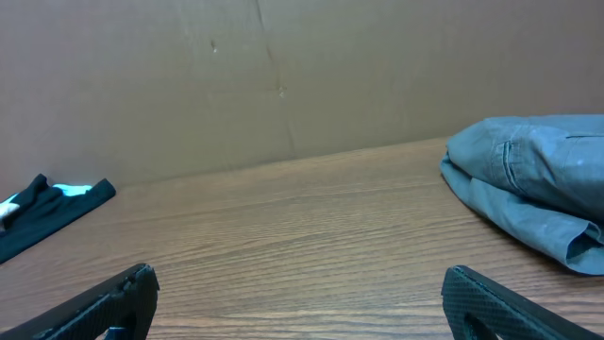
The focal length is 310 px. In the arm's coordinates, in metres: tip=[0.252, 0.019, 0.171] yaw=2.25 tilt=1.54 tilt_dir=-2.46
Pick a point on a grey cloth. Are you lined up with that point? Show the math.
Grey cloth: at (523, 163)
Spot straight below the gripper: below the image
Offset right in the image: about 0.216 m
Offset up in the image: about 0.217 m
Image right, in the arm's axes = (cos(yaw), sin(yaw)) = (cos(2.25), sin(2.25)) = (-0.628, 0.778)
Image up, in the arm's axes = (-sin(yaw), cos(yaw)) = (-0.778, -0.628)
Move = offset right * image right + offset up * image up = 0.216 * (-0.628, 0.778) + 0.217 * (-0.778, -0.628) = (-0.304, 0.032) m
New position = tip + move = (0.252, 0.019) + (-0.304, 0.032) = (-0.052, 0.051) m
Length of the move = sqrt((-0.304)^2 + 0.032^2) = 0.306 m
Lined up (within 0.02 m)? 0.306 >= 0.02, so no
